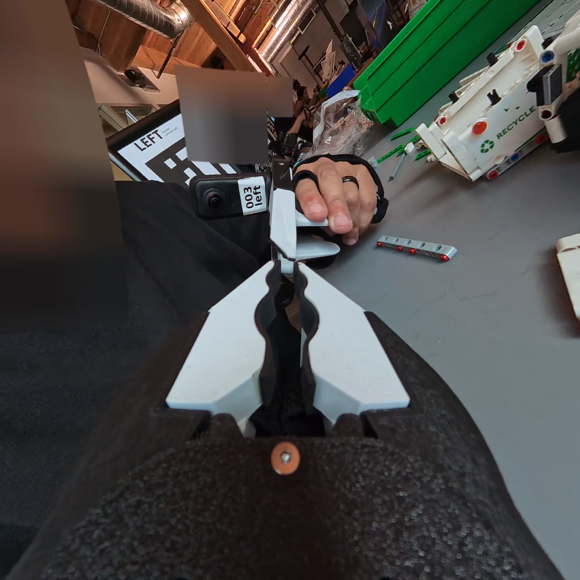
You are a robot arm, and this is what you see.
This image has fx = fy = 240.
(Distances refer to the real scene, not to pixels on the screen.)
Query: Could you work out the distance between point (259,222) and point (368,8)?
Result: about 128.1 centimeters
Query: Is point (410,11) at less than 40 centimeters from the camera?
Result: no
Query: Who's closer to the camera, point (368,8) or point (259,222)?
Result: point (259,222)
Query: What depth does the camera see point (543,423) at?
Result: about 9.6 centimeters
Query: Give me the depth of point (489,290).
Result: about 14.4 centimeters
